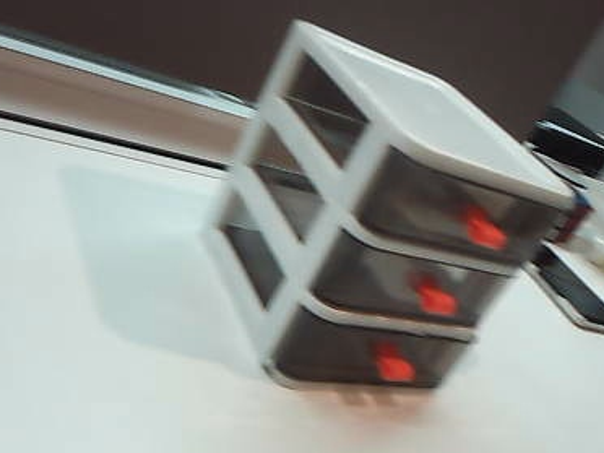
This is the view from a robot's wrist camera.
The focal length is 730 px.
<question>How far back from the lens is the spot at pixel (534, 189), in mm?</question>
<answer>It's 395 millimetres away.</answer>
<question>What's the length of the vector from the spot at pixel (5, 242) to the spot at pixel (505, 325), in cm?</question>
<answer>I get 40.5 centimetres.</answer>
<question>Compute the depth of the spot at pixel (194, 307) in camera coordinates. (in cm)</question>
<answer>That's 44.4 centimetres.</answer>
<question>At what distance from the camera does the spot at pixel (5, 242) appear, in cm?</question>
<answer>The depth is 42.0 centimetres.</answer>
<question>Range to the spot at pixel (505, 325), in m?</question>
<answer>Close to 0.629 metres.</answer>
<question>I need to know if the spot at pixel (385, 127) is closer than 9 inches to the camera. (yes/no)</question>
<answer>No.</answer>
